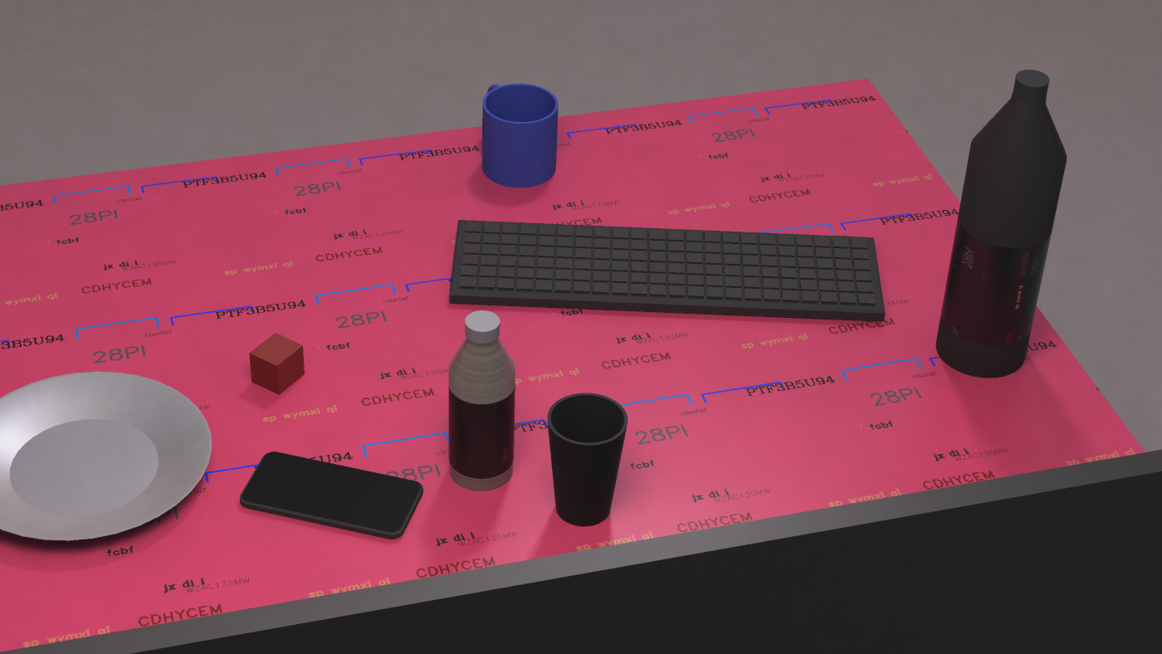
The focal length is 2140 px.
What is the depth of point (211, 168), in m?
2.311
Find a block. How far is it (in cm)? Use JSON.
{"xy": [276, 363], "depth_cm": 199.4}
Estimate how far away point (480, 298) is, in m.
2.128
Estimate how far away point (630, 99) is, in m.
4.208
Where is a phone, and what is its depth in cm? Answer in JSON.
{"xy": [332, 495], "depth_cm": 189.5}
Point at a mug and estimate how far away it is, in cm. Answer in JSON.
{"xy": [519, 134], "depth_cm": 226.0}
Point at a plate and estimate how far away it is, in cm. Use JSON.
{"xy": [96, 454], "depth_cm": 193.2}
